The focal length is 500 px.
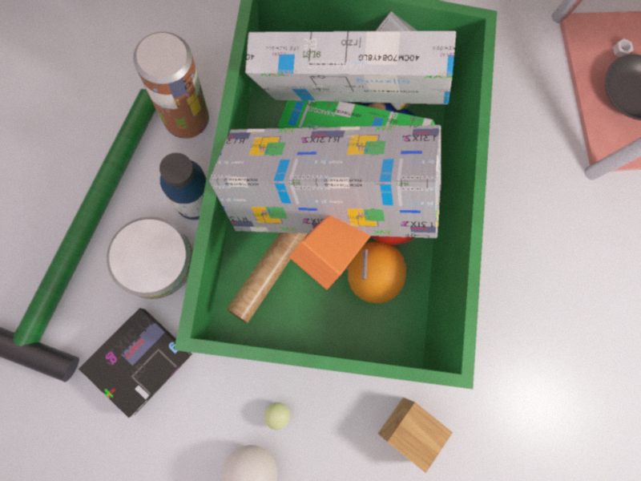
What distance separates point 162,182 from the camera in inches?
18.94

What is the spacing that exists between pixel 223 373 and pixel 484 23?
18.02 inches

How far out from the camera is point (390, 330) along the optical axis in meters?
0.56

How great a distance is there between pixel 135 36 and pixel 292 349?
419 millimetres

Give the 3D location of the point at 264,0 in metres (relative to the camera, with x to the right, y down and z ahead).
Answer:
(-0.060, -0.256, 0.530)

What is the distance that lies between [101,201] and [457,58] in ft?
1.43

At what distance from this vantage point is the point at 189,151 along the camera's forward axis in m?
0.58

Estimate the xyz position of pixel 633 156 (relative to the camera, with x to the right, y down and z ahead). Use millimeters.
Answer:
(342, -91, 543)

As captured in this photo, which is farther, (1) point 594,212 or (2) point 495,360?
(1) point 594,212

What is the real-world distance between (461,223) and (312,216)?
0.510 ft

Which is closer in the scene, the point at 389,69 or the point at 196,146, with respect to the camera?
the point at 389,69

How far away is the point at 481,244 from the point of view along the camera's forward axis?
46.2 cm

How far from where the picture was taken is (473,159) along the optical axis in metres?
0.49

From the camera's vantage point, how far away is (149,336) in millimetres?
510

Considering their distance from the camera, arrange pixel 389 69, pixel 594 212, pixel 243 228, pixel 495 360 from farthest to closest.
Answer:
pixel 594 212, pixel 495 360, pixel 243 228, pixel 389 69

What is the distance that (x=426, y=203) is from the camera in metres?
0.40

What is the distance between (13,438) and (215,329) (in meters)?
0.23

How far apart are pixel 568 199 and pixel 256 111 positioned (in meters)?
0.40

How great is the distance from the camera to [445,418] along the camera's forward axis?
54.5cm

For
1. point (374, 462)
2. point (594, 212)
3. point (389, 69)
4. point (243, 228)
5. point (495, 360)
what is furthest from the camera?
point (594, 212)

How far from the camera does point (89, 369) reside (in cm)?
49.8

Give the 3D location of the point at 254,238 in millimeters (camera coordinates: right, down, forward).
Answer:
(-75, -2, 563)
